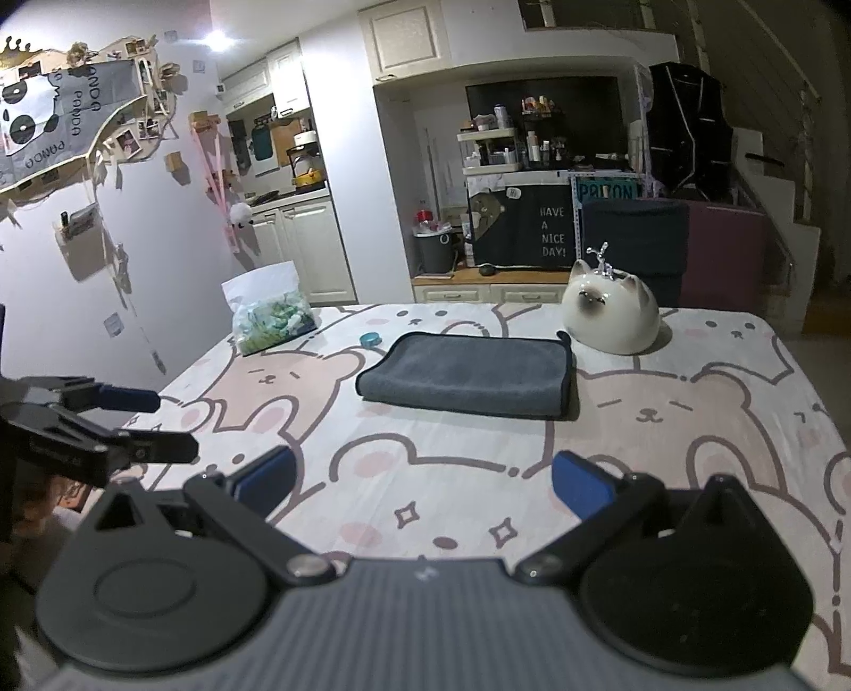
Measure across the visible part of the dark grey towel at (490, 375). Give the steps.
Real span: about 30.0 cm
Edges: (361, 373), (570, 377)
Apparent span = sqrt((570 - 361)^2 + (377 - 373)^2) = 209 px
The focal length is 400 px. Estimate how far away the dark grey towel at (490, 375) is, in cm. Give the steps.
Depth = focal length * real span / apparent span = 400 * 30.0 / 209 = 57.4 cm
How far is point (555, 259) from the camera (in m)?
2.175
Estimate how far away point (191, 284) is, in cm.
109.2
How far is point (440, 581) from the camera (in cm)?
5.4
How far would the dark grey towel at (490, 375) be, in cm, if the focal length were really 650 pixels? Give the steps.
Depth = focal length * real span / apparent span = 650 * 30.0 / 209 = 93.3 cm
